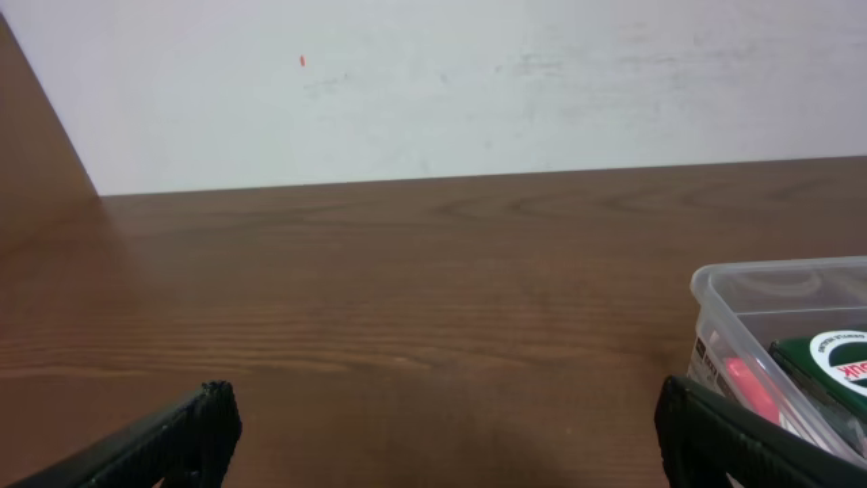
Operator: Where does the green Zam-Buk box located at (822,359) sit, left or right, with respect to the gripper?
(a) right
(b) left
Robot: (a) right
Operator: how far is the green Zam-Buk box located at (822,359) in front of gripper along the direction its pointing
(a) 0.11 m
(b) 0.22 m
Robot: (a) 0.11 m
